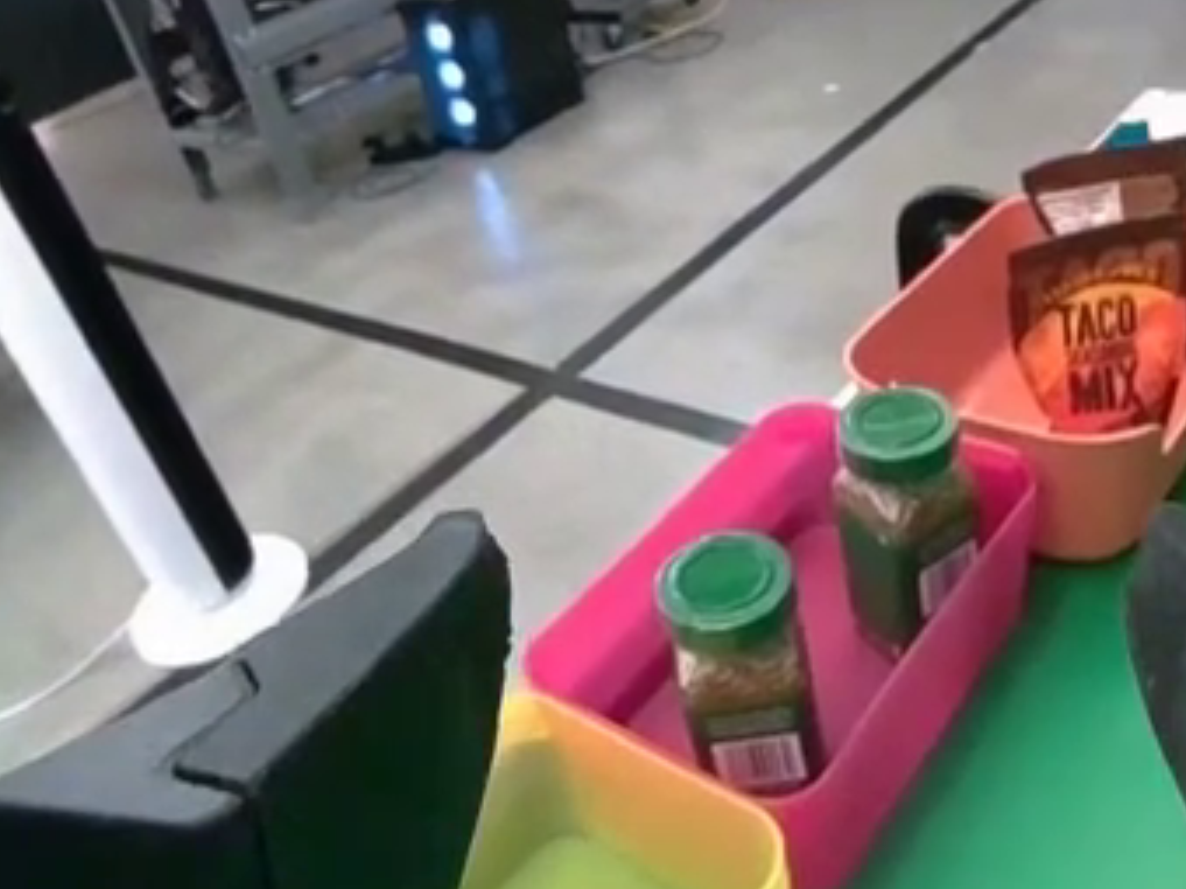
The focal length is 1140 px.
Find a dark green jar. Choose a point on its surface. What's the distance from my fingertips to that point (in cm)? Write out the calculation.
Where the fingertips would meet: at (815, 569), depth ≈ 11.0 cm
Dark green jar: at (725, 600), depth ≈ 35.8 cm
Ahead = object depth − fingertip depth = 35.8 − 11.0 = 24.8 cm
Right of the fingertips ≈ -0.5 cm
Down from the fingertips ≈ 5.3 cm
Distance = √(ahead² + right² + down²) = √(24.8² + (-0.5)² + 5.3²) = 25.4 cm
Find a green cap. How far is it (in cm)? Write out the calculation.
Position in the image: (897, 425)
Opposite edges: (841, 434), (956, 434)
Size in pixels = 956 − 841 = 115 px
Physical size ≈ 4.2 cm
Distance = focal length × physical size / size in pixels = 1140 × 4.2 / 115 = 41.6 cm
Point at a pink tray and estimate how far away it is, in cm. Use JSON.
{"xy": [890, 705], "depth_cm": 37.6}
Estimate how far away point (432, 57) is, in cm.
353.0
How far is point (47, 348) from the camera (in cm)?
164.4
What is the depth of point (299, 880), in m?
0.064
